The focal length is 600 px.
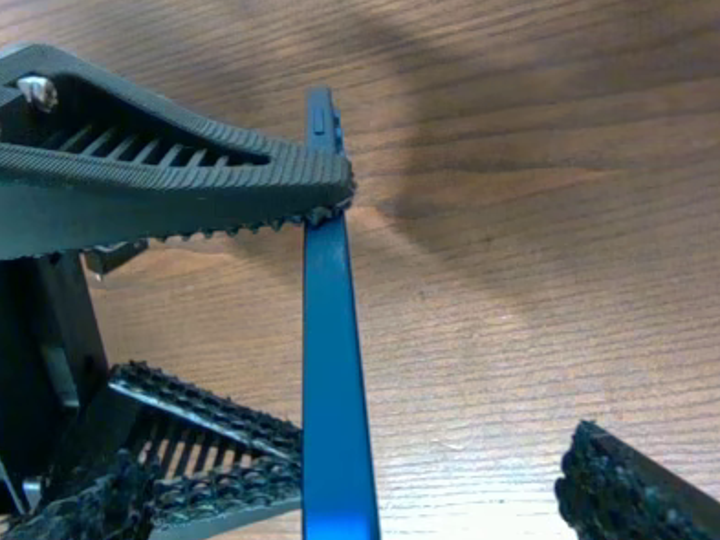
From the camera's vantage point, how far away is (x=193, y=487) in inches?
5.62

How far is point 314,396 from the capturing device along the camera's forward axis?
0.235 feet

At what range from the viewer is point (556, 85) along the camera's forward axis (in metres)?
0.271

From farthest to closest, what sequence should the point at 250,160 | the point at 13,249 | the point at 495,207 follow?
the point at 495,207
the point at 250,160
the point at 13,249

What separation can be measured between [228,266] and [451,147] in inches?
5.03

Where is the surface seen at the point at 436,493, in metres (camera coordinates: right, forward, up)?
(0.033, 0.259, -0.098)

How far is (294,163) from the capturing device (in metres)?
0.109

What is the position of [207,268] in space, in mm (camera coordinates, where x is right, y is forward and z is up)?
(-81, 313, 1)

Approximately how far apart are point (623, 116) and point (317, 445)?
243 millimetres

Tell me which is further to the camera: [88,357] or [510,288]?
[510,288]

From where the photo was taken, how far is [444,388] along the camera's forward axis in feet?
0.871

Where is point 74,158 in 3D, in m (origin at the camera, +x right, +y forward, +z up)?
(-0.044, 0.091, 0.017)

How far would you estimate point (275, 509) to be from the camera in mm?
141

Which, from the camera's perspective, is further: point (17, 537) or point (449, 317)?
point (449, 317)

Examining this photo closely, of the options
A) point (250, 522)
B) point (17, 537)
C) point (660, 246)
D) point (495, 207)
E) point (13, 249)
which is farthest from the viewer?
point (495, 207)

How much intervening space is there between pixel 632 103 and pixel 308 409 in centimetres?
24.3

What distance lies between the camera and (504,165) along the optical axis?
0.273 meters

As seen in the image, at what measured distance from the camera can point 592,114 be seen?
10.42 inches

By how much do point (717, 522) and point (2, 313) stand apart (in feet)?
0.436

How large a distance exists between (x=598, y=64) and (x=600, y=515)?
23.7cm

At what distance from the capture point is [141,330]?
319 millimetres

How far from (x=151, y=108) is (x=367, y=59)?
0.678ft

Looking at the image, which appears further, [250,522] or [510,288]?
[510,288]
